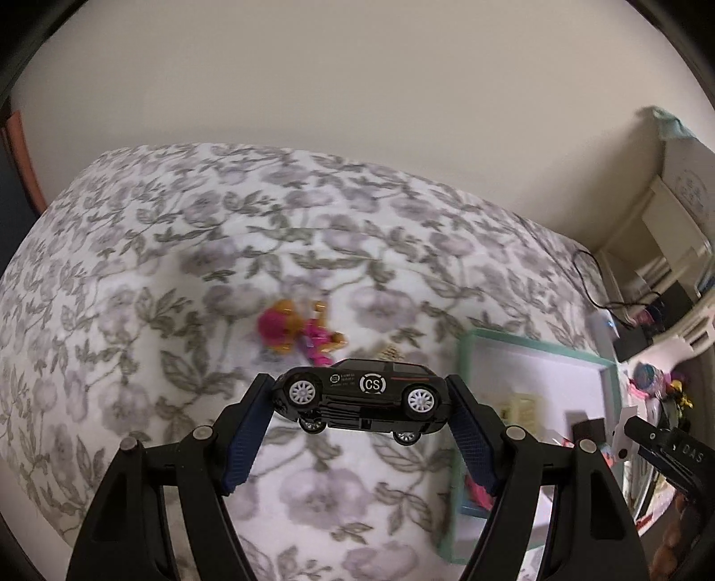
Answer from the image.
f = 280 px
Estimate depth: the black toy car @ (362, 393). Roughly is fine. Tell me briefly. Answer: About 10 centimeters.
In terms of depth, which comes first from the camera: the teal-rimmed white tray @ (536, 346) or pixel (225, 389)? Tell me briefly. Answer: It's pixel (225, 389).
Determine whether the floral tablecloth @ (133, 277) or pixel (321, 541) is closer to the camera. Tell me briefly. Answer: The closer one is pixel (321, 541).
Between pixel (320, 100) and pixel (288, 321), which is nearer the lens? Tell me briefly. Answer: Pixel (288, 321).
Determine whether pixel (264, 167) is located at a distance greater than 20 centimeters from the camera. Yes or no? Answer: yes
Pixel (460, 517) or pixel (495, 453): which one is nearer the camera? Tell me briefly. Answer: pixel (495, 453)
Let me check the distance from the teal-rimmed white tray @ (536, 346) to the black toy car @ (362, 393). Roughly is fine. Tell me briefly. Answer: Looks like 27 centimeters.
